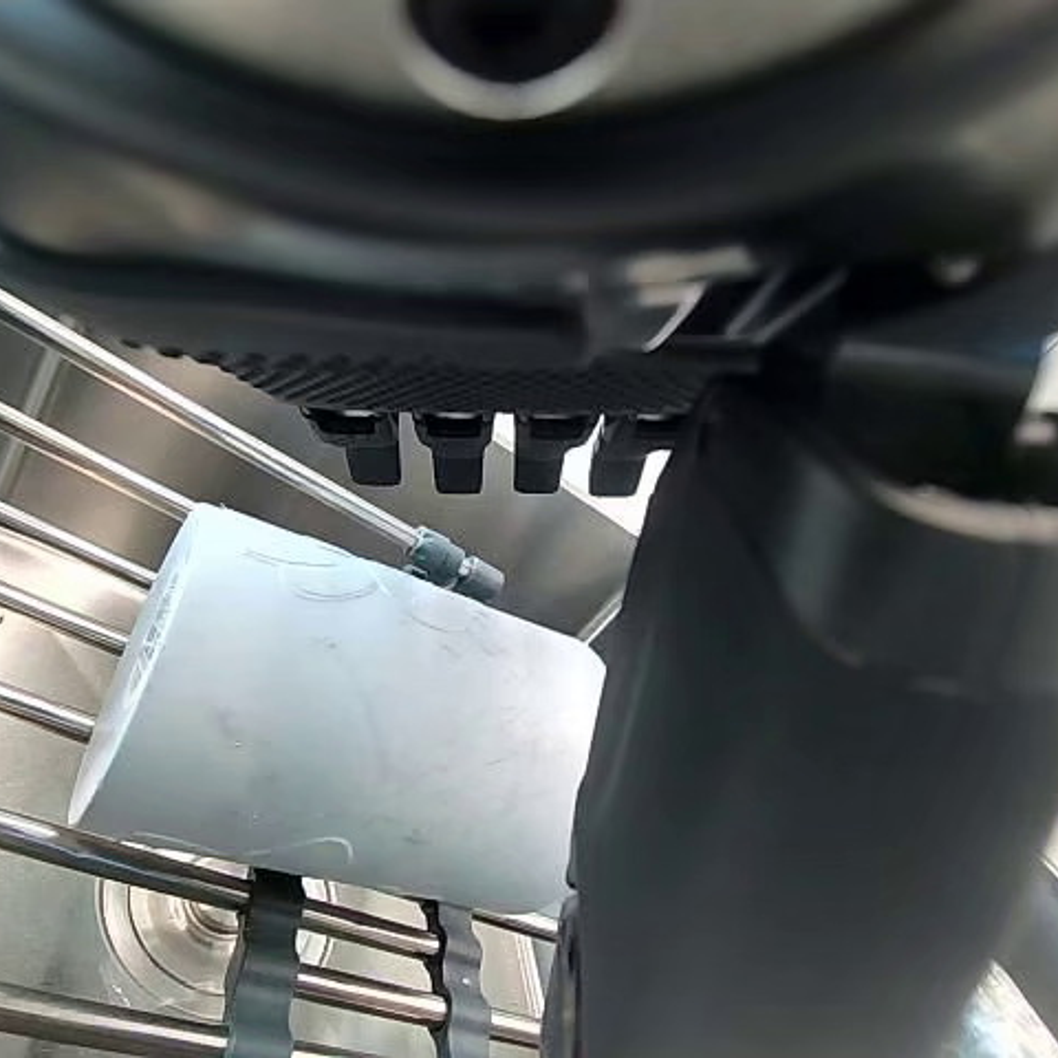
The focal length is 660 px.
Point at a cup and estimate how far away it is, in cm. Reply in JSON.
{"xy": [340, 739], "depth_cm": 14.5}
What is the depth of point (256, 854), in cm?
14.8
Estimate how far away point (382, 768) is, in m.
0.15
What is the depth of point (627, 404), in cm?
7.3
